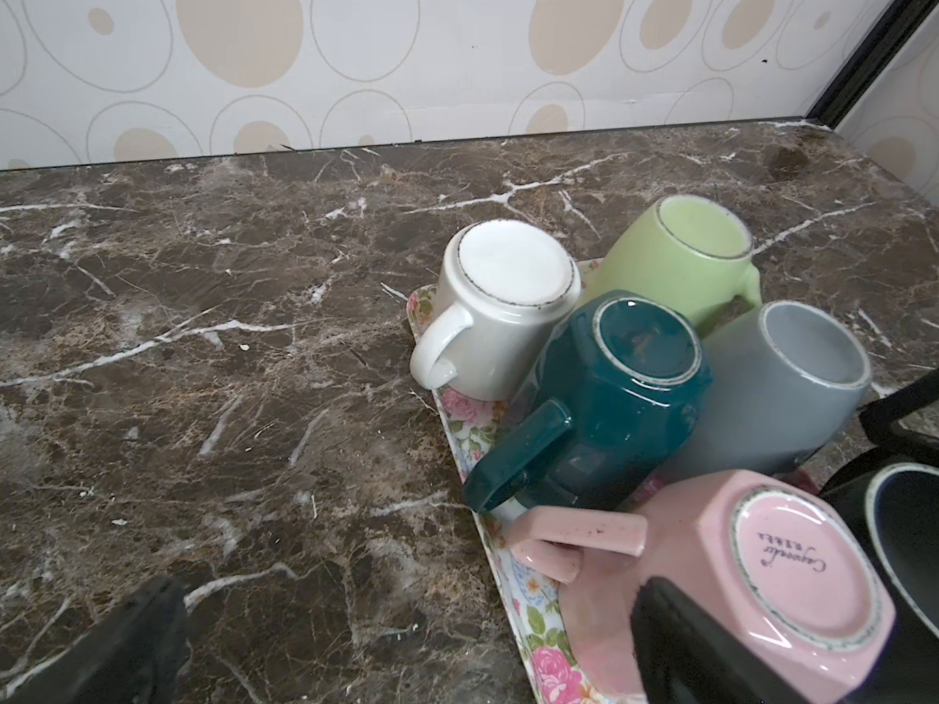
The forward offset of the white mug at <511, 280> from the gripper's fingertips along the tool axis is 18.6 centimetres.
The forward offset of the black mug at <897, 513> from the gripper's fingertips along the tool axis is 7.4 centimetres.
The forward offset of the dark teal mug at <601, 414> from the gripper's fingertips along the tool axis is 10.1 centimetres.
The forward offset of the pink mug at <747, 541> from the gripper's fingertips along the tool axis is 4.9 centimetres.
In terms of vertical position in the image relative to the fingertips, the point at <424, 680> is further down.
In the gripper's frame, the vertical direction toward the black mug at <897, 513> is down.
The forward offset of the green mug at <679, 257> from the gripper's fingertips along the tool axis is 19.1 centimetres.
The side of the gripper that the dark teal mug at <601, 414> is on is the right.
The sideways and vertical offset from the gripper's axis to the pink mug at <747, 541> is 11.8 centimetres to the right and 3.9 centimetres down.
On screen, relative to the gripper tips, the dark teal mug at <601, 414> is higher.
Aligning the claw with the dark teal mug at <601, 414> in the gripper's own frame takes 8.5 centimetres to the right and 2.6 centimetres down.
